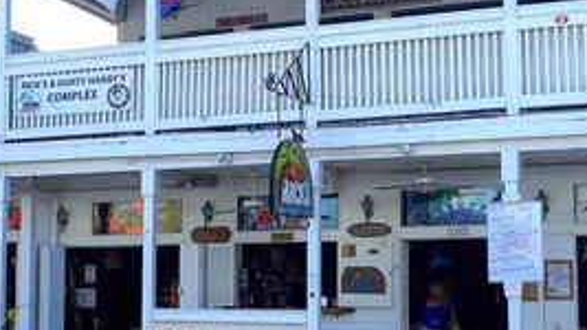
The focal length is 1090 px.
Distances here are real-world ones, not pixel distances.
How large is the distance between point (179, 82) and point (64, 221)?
375cm

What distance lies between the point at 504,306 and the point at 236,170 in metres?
4.88

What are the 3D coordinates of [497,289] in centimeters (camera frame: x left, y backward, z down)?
(-305, -1655, 186)

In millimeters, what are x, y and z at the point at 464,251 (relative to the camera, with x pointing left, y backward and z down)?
(-2497, -16148, 1273)

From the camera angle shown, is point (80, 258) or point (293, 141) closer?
point (293, 141)

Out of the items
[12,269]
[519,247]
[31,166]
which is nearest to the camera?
[519,247]

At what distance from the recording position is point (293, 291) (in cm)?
1501

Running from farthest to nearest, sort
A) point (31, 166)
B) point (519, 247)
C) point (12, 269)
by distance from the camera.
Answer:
point (12, 269) > point (31, 166) > point (519, 247)

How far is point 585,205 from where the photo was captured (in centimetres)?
1339

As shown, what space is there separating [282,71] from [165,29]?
430cm

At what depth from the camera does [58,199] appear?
16.0 meters

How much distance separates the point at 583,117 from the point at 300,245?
4737 mm

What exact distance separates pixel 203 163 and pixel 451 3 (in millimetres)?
4429

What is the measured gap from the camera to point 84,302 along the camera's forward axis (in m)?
16.2

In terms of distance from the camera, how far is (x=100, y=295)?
16305 millimetres

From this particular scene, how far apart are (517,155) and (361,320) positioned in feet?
11.4

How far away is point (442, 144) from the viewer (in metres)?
12.2

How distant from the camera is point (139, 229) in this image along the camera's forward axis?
51.0 ft

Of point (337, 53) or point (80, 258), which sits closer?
point (337, 53)

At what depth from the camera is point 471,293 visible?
16.4 meters

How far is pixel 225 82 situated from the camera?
43.4ft

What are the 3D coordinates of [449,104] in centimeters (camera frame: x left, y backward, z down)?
(-172, -1224, -67)
